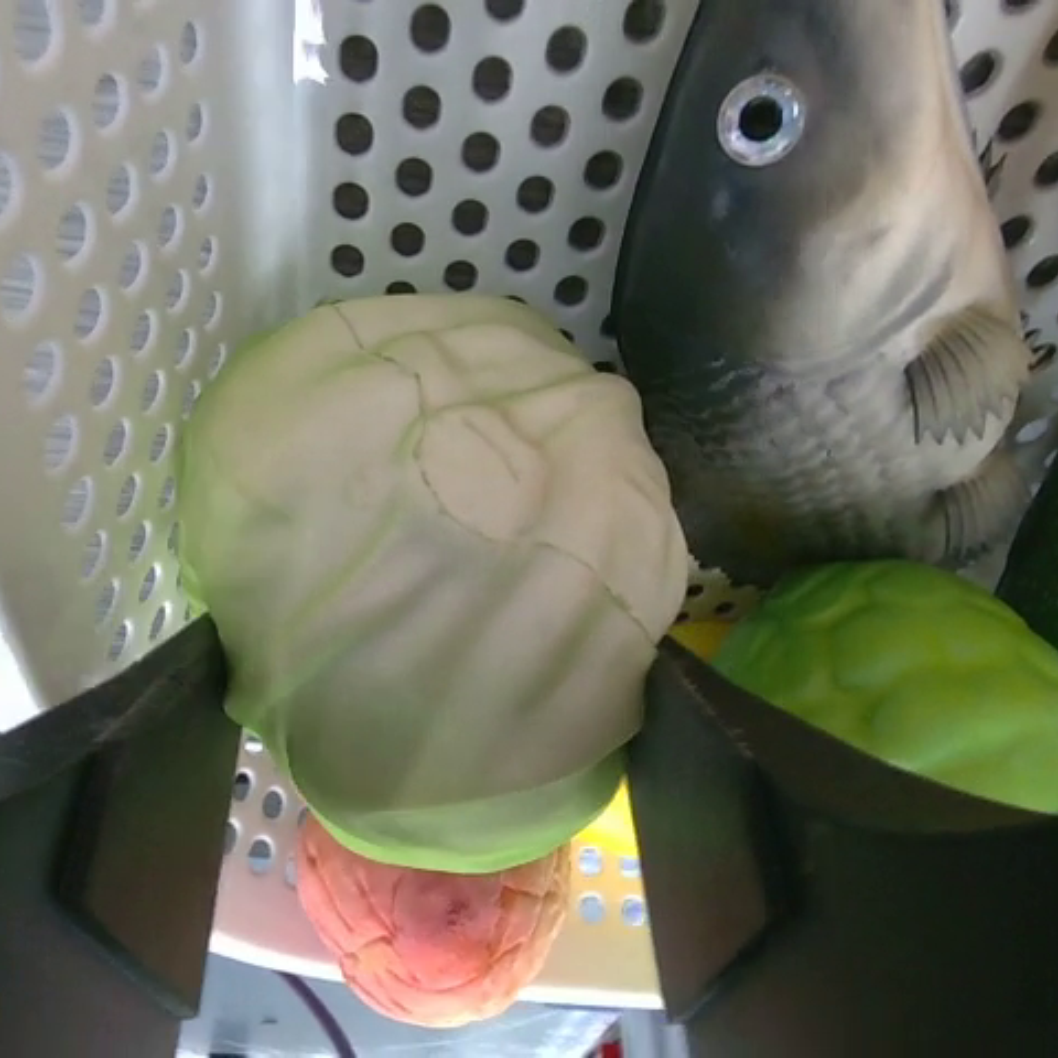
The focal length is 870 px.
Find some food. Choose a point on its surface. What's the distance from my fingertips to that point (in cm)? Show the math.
Where the fingertips would meet: at (434, 632), depth: about 14.9 cm
Food: at (823, 347), depth: about 12.3 cm
Forward = object depth - fingertip depth = 12.3 - 14.9 = -2.6 cm
Right of the fingertips: about 5.6 cm
Down from the fingertips: about -4.4 cm
Straight-line distance = sqrt(forward^2 + right^2 + down^2) = sqrt((-2.6)^2 + 5.6^2 + (-4.4)^2) = 7.6 cm
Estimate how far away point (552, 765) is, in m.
0.117
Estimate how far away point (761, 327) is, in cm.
12.3
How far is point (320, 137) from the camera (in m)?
0.145
